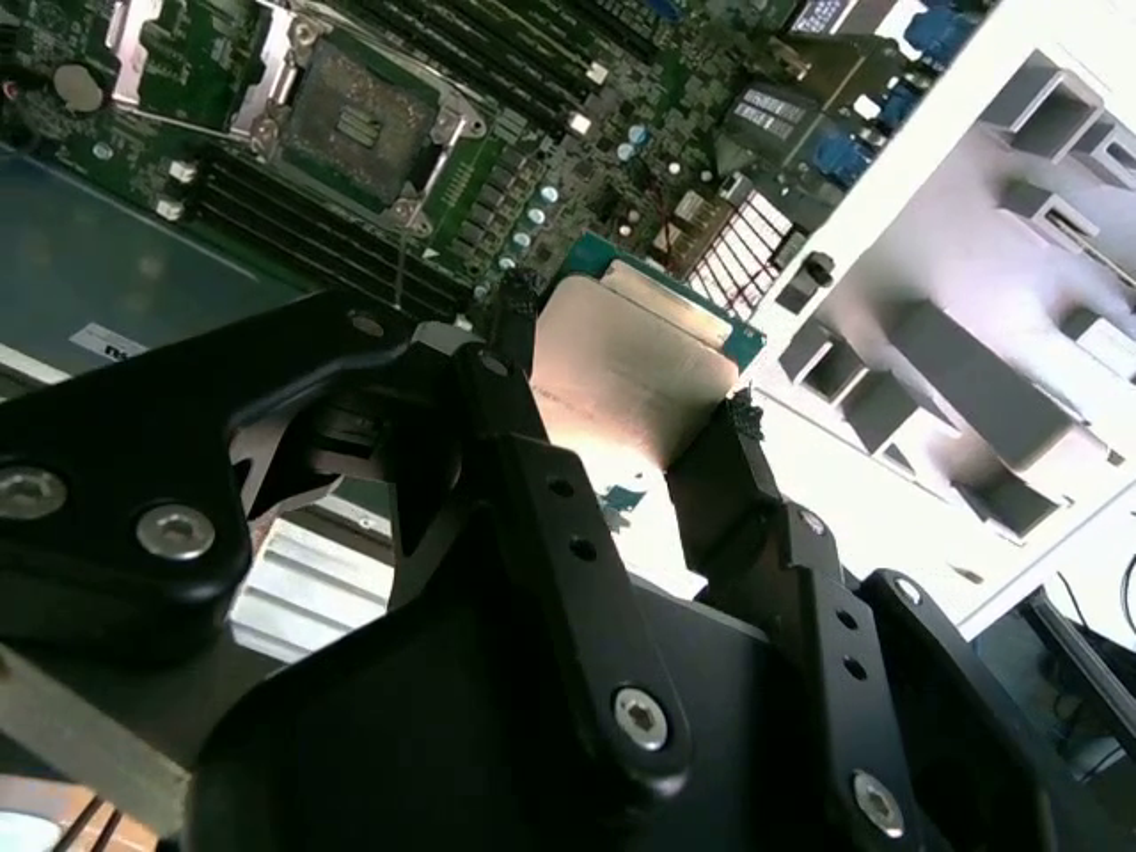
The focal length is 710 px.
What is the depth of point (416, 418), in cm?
10.5
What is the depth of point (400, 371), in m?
0.106
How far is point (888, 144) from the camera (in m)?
0.193
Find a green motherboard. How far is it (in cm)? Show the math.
Position in the image: (387, 149)
Edge pixels: (41, 158), (714, 158)
Span in pixels = 714 - 41 = 673 px
Physical span: about 32.0 cm
Distance = focal length * physical span / span in pixels = 710 * 32.0 / 673 = 33.8 cm
